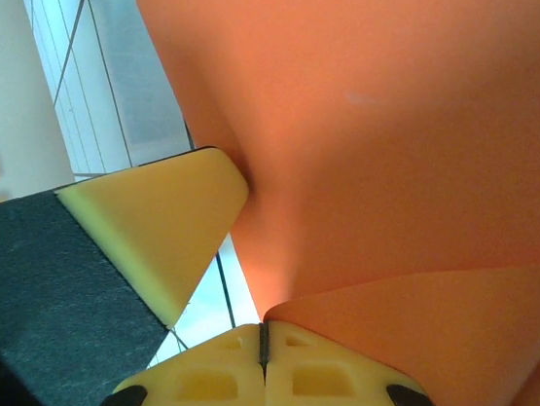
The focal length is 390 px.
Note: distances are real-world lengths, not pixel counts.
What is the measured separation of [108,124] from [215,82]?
16.4 centimetres

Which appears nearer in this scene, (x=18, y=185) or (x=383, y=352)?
(x=383, y=352)

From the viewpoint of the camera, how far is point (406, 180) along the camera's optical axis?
6.1cm

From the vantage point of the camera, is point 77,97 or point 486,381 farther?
point 77,97

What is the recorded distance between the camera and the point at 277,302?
10.4 centimetres

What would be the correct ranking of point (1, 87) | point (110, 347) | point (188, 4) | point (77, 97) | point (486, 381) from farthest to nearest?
point (1, 87)
point (77, 97)
point (188, 4)
point (110, 347)
point (486, 381)

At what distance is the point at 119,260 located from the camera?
73 millimetres

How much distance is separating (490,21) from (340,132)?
0.029m

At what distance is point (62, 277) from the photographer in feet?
0.238

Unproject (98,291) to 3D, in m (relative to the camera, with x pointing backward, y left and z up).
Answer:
(-0.074, 0.033, -0.017)

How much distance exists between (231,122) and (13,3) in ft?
2.041

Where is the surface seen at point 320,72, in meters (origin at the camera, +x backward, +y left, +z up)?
(-0.068, -0.009, 0.023)

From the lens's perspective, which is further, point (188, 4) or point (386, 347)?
point (188, 4)

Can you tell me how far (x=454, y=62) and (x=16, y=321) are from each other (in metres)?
0.087

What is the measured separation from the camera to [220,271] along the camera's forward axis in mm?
137

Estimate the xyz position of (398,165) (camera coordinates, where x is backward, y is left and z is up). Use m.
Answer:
(-0.061, -0.020, 0.006)

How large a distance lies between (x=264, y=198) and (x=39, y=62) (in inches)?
23.76

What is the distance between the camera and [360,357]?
0.072 m

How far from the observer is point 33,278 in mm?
72

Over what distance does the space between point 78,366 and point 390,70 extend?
0.079 metres

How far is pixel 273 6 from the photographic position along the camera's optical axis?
2.85 inches

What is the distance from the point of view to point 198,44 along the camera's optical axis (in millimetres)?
101

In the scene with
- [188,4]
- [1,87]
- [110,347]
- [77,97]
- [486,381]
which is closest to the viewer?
[486,381]
